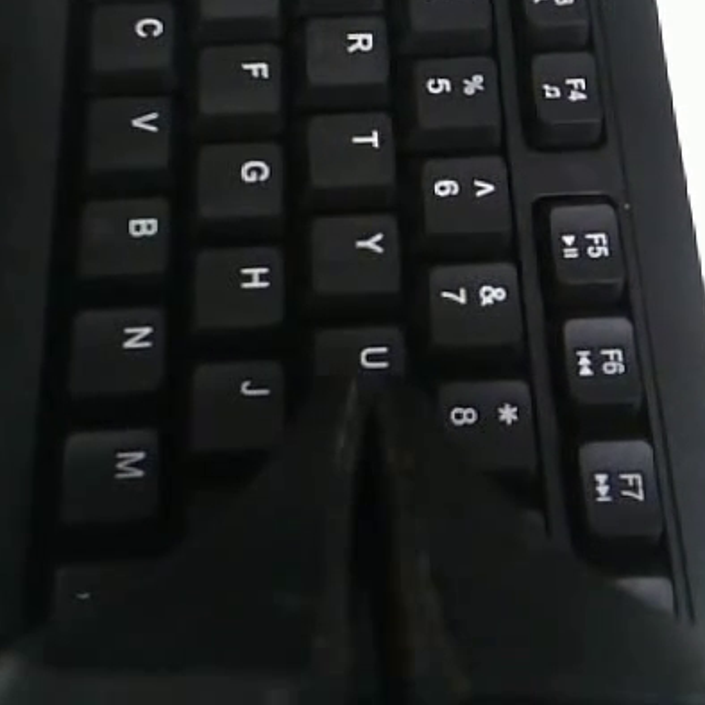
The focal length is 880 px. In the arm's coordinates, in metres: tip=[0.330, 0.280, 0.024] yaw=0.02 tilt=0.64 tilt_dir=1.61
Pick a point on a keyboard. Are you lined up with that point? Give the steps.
Keyboard: at (244, 124)
Where the gripper would land if it went straight down: (366, 488)
Gap right in the image ≈ -0.022 m
Gap up in the image ≈ 0.061 m
Image right, in the arm's axes = (cos(yaw), sin(yaw)) = (cos(0.02), sin(0.02)) = (1.000, 0.020)
Image up, in the arm's axes = (-sin(yaw), cos(yaw)) = (-0.020, 1.000)
Move = gap right · image right + gap up · image up = -0.022 · (1.000, 0.020) + 0.061 · (-0.020, 1.000) = (-0.023, 0.061) m
Target = tip + move = (0.330, 0.280) + (-0.023, 0.061) = (0.307, 0.341) m
Length of the move = √((-0.023)² + 0.061²) = 0.065 m
Lined up (within 0.02 m)? 0.065 ≥ 0.02, so no
